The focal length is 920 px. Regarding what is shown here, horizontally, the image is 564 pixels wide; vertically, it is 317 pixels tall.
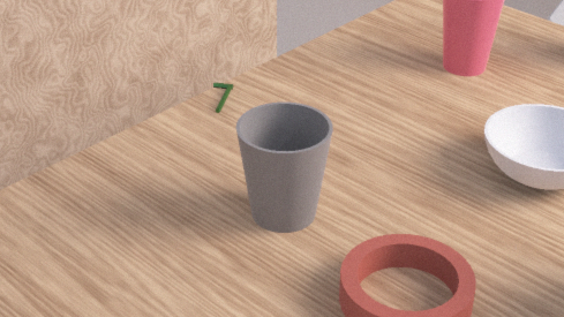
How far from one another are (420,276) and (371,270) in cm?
3.9

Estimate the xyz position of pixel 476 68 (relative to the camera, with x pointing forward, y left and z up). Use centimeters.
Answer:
(99.2, -21.0, 9.7)

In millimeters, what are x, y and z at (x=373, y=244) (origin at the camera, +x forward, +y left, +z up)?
(720, -71, -68)

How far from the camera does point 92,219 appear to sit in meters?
0.784

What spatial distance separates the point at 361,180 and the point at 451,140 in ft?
0.376

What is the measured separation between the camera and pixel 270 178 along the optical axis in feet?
2.398

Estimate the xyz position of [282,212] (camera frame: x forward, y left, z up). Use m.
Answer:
(0.754, 0.000, -0.044)

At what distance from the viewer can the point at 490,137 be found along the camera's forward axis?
84.5 centimetres

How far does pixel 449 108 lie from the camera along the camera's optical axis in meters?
0.940

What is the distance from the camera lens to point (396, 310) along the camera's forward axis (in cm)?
65.9

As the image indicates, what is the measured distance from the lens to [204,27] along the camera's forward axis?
1361mm

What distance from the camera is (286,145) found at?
0.790 meters

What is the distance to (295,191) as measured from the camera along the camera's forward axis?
74.0 centimetres

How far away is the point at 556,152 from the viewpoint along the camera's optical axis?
0.863 meters
